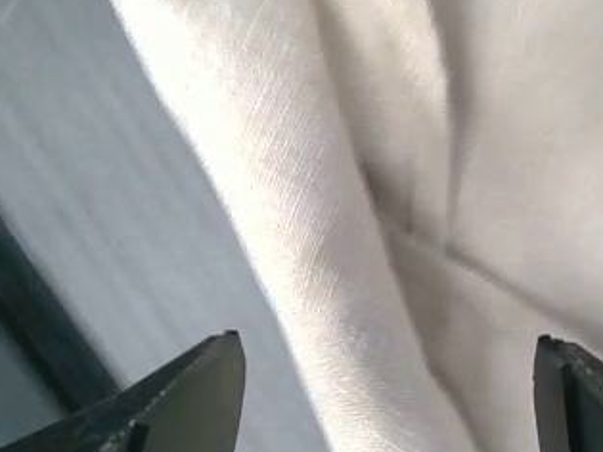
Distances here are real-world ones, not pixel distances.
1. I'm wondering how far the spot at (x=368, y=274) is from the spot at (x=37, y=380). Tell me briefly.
About 172 mm apart.
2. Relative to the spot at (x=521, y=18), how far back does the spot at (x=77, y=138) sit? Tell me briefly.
Something like 77 mm.
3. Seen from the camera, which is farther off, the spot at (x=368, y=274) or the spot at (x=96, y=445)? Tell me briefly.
I'd go with the spot at (x=368, y=274).
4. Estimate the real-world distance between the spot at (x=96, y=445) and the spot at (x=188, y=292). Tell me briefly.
I'd say 155 mm.
